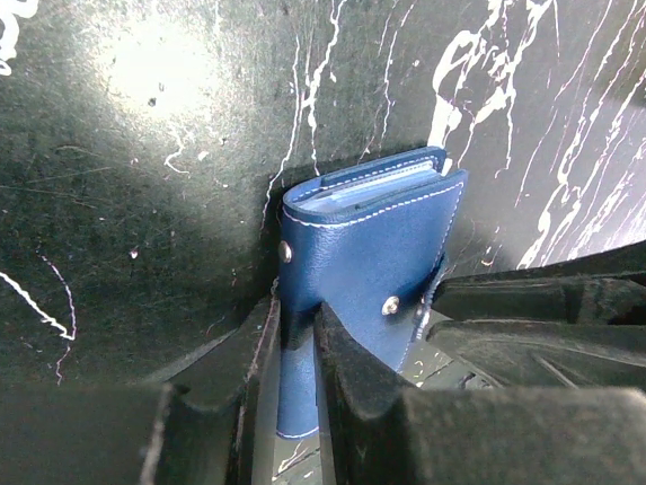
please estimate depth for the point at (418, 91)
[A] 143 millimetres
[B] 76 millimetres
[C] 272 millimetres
[A] 143 millimetres
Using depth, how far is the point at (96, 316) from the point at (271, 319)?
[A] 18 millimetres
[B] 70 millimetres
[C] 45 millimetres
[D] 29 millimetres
[C] 45 millimetres
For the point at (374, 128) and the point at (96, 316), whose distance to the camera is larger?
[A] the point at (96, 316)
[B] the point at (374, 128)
[B] the point at (374, 128)
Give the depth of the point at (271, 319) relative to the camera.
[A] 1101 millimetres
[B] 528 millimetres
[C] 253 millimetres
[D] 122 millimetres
[D] 122 millimetres
